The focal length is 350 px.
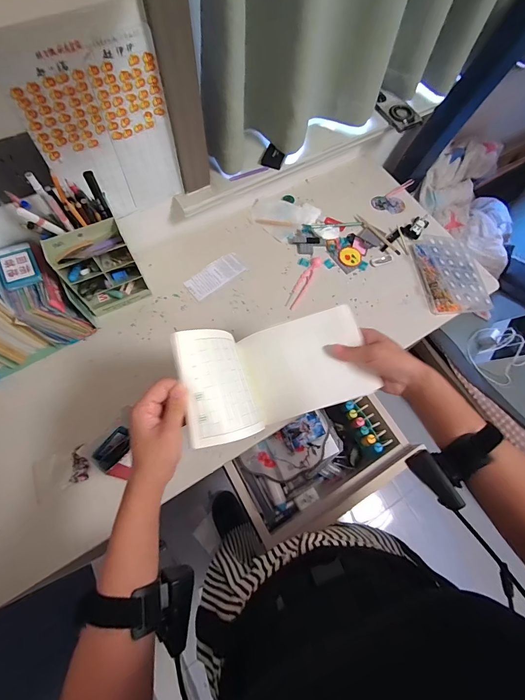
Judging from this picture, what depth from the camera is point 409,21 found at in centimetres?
64.8

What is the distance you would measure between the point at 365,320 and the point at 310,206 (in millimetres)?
309

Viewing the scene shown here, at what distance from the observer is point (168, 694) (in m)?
0.903

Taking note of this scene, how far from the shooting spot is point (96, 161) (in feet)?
1.778

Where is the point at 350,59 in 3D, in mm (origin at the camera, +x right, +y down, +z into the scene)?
(175, -579, 633)

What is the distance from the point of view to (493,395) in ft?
3.702

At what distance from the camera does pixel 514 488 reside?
38.9 cm

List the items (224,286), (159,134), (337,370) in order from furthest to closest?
(224,286), (159,134), (337,370)

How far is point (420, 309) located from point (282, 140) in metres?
0.472

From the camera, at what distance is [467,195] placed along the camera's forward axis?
102.1 cm

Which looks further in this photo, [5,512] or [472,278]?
[472,278]

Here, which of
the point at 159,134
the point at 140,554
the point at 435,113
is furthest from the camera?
the point at 435,113

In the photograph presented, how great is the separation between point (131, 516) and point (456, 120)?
1106mm

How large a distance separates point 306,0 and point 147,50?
0.256 metres

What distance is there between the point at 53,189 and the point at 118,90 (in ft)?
0.573

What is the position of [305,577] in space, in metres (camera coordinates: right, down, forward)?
(0.046, 0.238, 0.392)

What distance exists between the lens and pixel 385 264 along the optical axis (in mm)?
778

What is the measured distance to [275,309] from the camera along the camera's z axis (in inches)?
29.00

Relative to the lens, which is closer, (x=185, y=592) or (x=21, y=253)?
(x=185, y=592)

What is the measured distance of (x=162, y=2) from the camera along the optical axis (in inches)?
15.63

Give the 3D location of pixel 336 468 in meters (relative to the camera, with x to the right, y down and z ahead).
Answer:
(0.153, 0.238, 0.737)

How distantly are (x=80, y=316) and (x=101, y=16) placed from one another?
0.460 m

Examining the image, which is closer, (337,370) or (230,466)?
(337,370)
